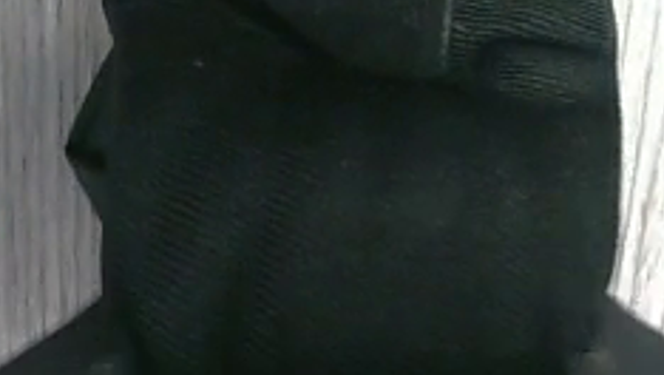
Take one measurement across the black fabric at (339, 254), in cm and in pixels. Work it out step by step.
True span ≈ 5.2 cm
Endpoints: (103, 254), (611, 254)
Span in the image = 611 - 103 = 508 px
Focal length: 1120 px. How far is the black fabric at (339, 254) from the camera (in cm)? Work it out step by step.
Depth = focal length * true span / span in the image = 1120 * 5.2 / 508 = 11.5 cm
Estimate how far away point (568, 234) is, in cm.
11.4
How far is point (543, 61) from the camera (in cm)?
12.0
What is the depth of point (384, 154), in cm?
11.2
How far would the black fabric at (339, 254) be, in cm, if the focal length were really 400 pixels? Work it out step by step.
Depth = focal length * true span / span in the image = 400 * 5.2 / 508 = 4.1 cm
